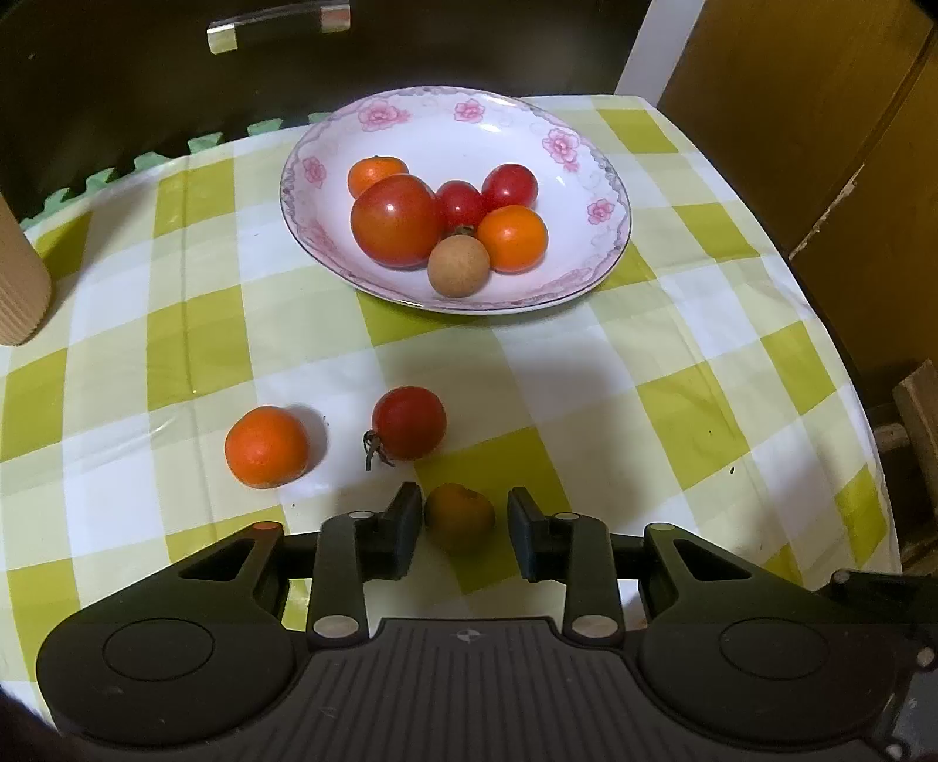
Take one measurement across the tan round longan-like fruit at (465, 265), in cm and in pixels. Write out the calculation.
Physical size ≈ 2.8 cm
Edges: (427, 270), (490, 263)
Apparent size = √((490 - 427)² + (270 - 263)²) = 63 px
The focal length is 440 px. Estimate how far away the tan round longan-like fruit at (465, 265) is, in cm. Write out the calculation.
Depth = focal length · physical size / apparent size = 440 · 2.8 / 63 = 19.6 cm
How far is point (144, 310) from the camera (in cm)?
17.9
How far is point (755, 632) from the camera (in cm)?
5.0
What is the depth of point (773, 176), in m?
0.54
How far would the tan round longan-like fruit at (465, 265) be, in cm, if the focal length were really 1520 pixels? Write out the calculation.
Depth = focal length · physical size / apparent size = 1520 · 2.8 / 63 = 67.6 cm
